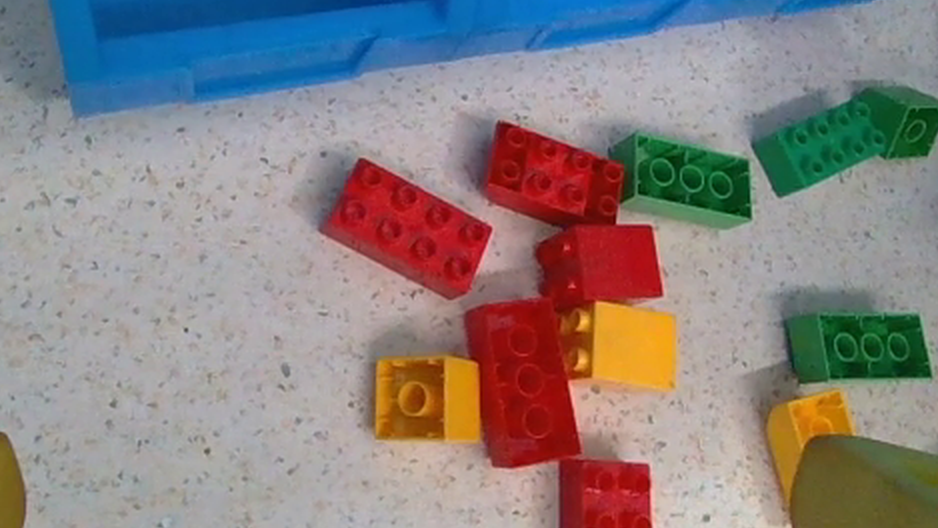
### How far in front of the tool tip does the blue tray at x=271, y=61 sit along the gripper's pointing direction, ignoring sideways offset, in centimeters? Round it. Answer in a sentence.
In the pointing direction, the distance still to close between the jaws and the blue tray at x=271, y=61 is 21 centimeters.

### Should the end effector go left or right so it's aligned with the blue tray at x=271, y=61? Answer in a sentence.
To reach the blue tray at x=271, y=61, the hand has to go left.

